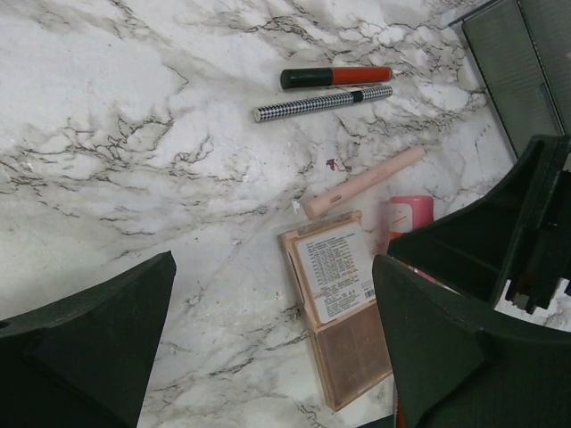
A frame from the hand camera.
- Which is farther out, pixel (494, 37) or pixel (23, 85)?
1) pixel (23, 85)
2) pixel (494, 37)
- 2
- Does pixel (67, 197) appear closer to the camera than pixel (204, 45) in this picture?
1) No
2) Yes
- 2
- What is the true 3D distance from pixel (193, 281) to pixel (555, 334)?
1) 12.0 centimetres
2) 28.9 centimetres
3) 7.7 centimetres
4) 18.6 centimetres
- 4
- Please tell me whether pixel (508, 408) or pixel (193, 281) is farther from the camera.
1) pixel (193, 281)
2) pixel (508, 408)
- 1
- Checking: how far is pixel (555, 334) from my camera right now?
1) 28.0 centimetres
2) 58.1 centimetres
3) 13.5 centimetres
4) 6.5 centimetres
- 4
